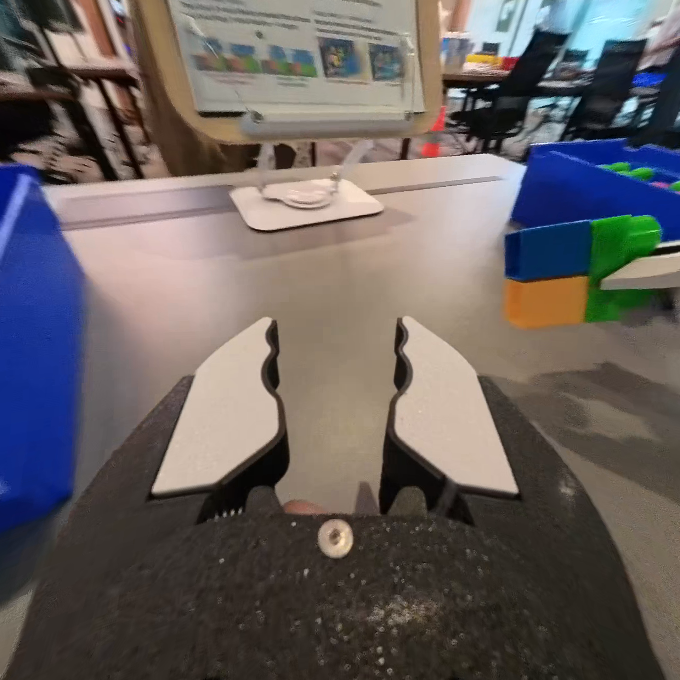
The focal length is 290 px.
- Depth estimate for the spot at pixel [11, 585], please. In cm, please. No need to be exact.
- 14 cm.
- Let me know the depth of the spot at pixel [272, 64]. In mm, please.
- Its depth is about 302 mm.
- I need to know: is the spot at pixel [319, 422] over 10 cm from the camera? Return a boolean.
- True
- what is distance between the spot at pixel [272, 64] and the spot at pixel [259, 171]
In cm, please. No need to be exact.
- Straight line: 13 cm.
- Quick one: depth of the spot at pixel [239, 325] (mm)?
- The depth is 274 mm.
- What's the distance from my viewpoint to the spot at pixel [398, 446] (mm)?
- Around 70 mm.
